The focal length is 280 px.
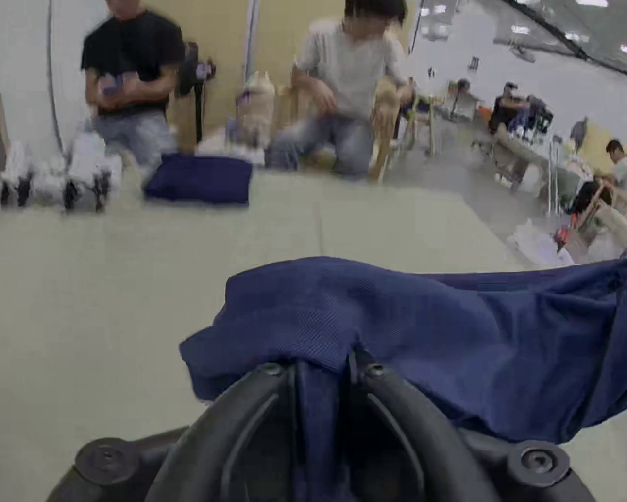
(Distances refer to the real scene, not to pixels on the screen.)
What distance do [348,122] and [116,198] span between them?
0.960m

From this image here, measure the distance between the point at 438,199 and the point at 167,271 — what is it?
819mm

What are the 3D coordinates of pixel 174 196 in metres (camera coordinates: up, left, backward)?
(0.125, 0.331, -0.593)

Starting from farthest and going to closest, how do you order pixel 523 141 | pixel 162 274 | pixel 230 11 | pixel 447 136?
pixel 447 136, pixel 523 141, pixel 230 11, pixel 162 274

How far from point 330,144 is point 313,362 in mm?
1170

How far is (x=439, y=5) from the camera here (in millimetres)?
4407

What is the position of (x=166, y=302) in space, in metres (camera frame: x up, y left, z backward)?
(-0.082, 0.229, -0.389)

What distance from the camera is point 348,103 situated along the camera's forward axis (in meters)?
1.078

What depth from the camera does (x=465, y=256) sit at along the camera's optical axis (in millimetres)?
611

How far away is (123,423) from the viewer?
0.241 meters

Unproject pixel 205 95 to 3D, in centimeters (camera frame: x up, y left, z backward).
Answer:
(96.0, 68.2, -145.6)

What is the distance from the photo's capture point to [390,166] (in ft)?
8.054

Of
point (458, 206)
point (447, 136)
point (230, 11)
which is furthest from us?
point (447, 136)

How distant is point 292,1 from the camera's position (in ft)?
3.904

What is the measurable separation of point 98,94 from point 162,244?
0.833 metres

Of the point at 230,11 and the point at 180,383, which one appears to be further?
the point at 230,11

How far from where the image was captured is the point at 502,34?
4628mm

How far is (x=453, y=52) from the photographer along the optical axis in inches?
203.81

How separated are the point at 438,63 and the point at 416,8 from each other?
5.911 meters

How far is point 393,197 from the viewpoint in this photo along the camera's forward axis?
79.4 cm

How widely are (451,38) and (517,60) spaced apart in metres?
2.251

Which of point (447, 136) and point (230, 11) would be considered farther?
point (447, 136)
